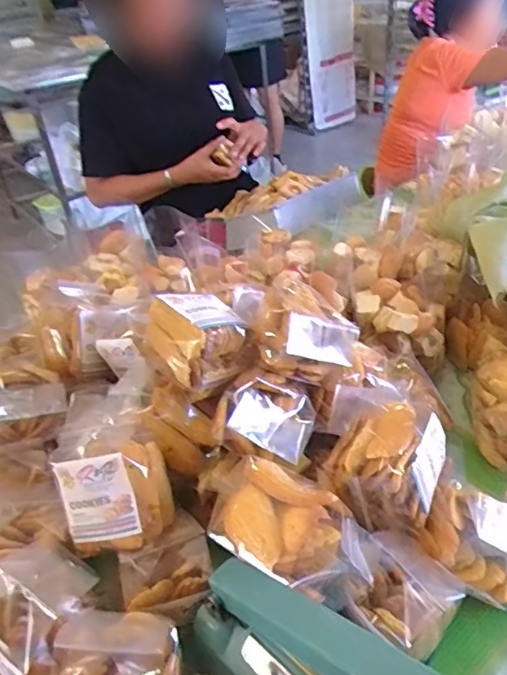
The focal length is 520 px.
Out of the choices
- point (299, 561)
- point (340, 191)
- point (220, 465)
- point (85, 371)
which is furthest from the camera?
point (340, 191)

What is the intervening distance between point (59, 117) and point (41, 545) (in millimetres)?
2073

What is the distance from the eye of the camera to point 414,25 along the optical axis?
160.5 cm

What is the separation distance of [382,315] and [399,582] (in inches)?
13.18

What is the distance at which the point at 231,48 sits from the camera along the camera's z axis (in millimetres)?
1876

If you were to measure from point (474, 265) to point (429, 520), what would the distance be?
351 millimetres

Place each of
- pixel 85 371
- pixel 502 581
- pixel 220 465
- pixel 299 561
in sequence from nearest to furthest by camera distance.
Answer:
pixel 299 561 < pixel 502 581 < pixel 220 465 < pixel 85 371

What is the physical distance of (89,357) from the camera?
0.614 meters

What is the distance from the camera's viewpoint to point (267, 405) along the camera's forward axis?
500 millimetres

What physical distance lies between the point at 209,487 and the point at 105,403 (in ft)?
0.447

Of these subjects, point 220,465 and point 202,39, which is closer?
point 220,465

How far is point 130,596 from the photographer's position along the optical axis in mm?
436

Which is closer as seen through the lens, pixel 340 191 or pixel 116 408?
pixel 116 408

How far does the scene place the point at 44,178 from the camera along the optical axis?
95.59 inches

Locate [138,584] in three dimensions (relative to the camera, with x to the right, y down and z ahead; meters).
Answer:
(-0.098, 0.210, 0.443)

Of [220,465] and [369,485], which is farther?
[220,465]

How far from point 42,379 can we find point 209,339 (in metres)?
0.198

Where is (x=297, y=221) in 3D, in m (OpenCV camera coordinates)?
(0.091, -0.242, 1.090)

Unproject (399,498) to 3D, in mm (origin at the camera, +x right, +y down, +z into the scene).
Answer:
(125, 138, 447)

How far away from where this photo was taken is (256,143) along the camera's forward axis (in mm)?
1163

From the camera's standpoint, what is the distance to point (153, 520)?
1.540ft

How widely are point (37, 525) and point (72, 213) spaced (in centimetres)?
219.7

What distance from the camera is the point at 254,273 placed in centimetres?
75.6
